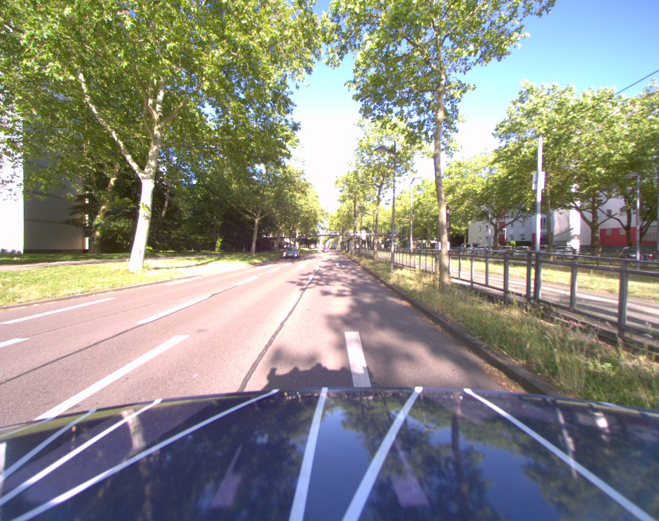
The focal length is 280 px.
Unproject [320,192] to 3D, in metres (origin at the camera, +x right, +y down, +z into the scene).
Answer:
(-2.33, -16.39, 65.76)

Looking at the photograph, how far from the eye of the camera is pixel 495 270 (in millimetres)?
15808

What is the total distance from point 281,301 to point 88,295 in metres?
6.83

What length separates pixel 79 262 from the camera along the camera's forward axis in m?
17.7

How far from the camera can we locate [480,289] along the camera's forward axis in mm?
6897

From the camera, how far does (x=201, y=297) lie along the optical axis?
9.62 m

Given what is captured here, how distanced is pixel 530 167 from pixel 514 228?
138 ft

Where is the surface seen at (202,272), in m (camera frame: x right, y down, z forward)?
(-7.93, 0.71, 17.18)

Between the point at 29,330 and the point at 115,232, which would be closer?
the point at 29,330

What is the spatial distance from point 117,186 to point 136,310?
26598mm

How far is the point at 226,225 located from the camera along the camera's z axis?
49.0m

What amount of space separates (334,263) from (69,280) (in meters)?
18.2

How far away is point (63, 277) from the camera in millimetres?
11027

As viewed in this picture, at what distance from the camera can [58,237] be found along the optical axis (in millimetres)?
29255

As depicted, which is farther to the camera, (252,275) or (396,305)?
(252,275)

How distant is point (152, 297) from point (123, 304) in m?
1.25

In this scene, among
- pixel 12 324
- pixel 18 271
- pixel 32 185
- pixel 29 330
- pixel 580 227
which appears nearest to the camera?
pixel 29 330

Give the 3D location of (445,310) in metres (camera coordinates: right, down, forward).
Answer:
(2.45, 1.06, 5.98)

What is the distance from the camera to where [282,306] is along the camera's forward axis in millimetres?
7966

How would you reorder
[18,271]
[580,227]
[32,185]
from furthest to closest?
[580,227] → [32,185] → [18,271]

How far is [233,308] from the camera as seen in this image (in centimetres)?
783

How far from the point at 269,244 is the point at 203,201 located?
29718 mm
